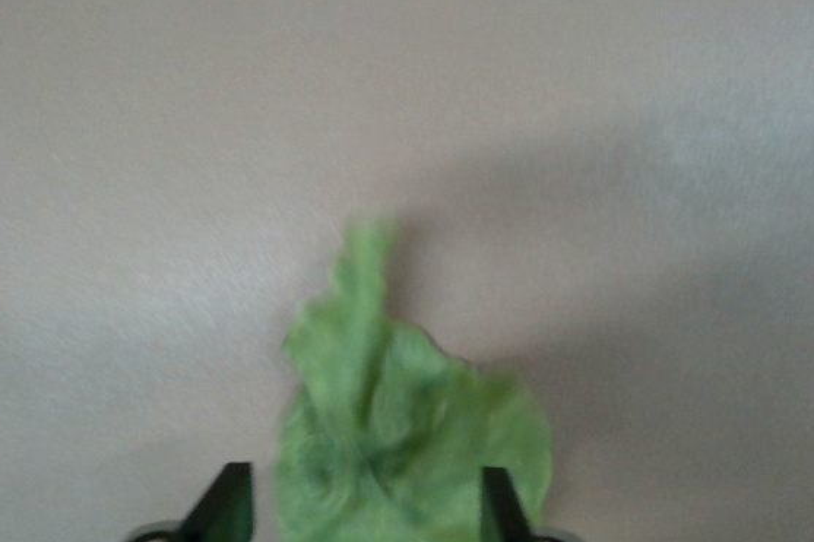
**Question:** What's the approach-axis offset to the lettuce at [392, 425] from the fingertips?
A. 2.4 cm
B. 3.7 cm
**Answer:** B

**Question:** Verify: TCP axis passes within 3 cm of the lettuce at [392, 425].
A. No
B. Yes
**Answer:** B

